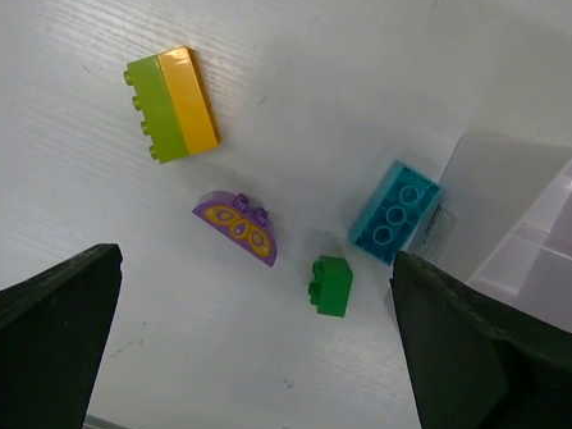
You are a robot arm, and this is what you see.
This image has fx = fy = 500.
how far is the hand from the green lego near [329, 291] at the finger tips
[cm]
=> 19.6
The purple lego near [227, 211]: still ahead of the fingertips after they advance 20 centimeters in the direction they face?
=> no
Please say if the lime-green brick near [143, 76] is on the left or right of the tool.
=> left
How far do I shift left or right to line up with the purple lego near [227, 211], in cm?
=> 2.5 left
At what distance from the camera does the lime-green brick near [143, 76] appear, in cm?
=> 30.2
